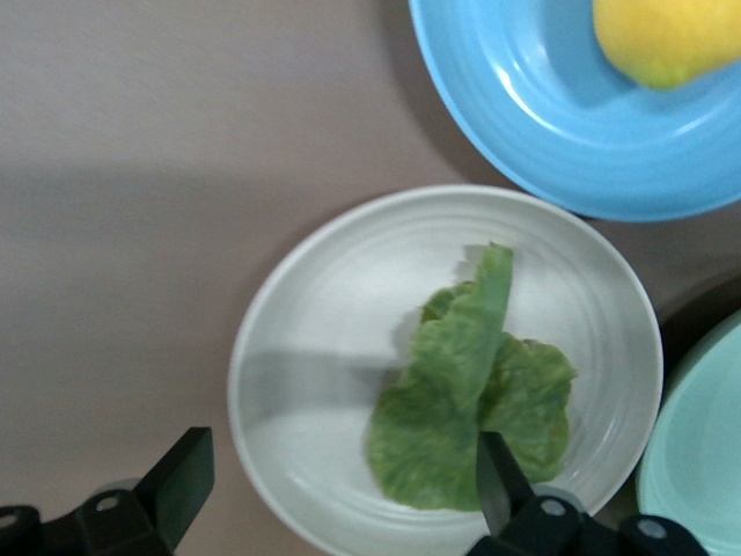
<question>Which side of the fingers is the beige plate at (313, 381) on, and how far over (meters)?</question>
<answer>Left: 0.020 m.</answer>
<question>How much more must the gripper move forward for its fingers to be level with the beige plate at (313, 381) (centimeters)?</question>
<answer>Roughly 5.6 cm.</answer>
